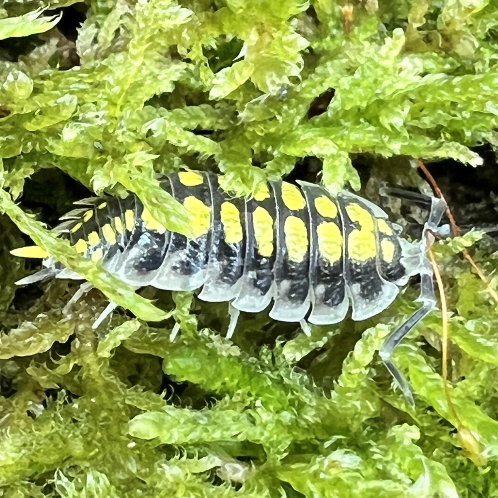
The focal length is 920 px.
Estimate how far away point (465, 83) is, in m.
0.039
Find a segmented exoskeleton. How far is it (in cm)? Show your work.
Position in the image: (259, 252)
Edge pixels: (14, 252), (430, 269)
Span in the image = √((430 - 14)² + (269 - 252)²) = 416 px
Real span ≈ 1.8 cm
Depth = focal length · real span / span in the image = 920 · 1.8 / 416 = 4.0 cm
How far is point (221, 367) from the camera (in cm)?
4.0
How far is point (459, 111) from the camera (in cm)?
4.0
